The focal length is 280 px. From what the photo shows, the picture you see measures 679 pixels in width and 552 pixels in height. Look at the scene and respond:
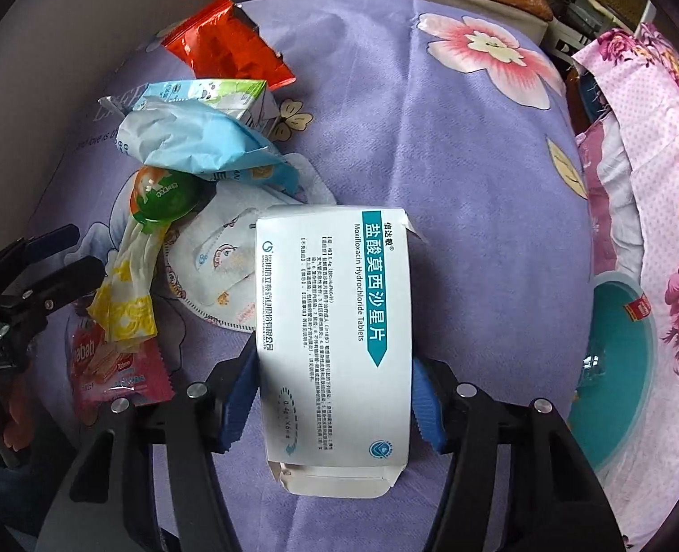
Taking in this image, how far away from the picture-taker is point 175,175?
13.7cm

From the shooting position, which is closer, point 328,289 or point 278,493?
point 328,289

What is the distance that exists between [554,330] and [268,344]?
0.158m

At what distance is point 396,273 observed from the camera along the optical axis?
98mm

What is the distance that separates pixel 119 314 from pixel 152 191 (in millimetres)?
75

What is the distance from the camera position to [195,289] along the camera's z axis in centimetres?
14.9

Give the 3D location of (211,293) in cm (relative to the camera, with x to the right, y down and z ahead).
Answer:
(-7.3, 1.0, 14.7)

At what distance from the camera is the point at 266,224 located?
0.347 ft

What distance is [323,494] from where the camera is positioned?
0.338 ft

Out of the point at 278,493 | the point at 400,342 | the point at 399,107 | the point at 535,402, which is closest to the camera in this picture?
the point at 535,402

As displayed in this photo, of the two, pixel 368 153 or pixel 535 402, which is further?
pixel 368 153

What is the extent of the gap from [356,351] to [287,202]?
3.61 inches

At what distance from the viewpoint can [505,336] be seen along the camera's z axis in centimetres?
12.9

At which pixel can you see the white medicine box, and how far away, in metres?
[335, 334], 0.098 metres

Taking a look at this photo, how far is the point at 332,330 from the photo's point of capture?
3.86 inches

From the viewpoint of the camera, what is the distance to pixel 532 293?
13.2 cm

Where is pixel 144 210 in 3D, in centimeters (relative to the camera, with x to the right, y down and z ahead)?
(-11.9, -4.0, 13.5)

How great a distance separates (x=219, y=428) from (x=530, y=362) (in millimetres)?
155
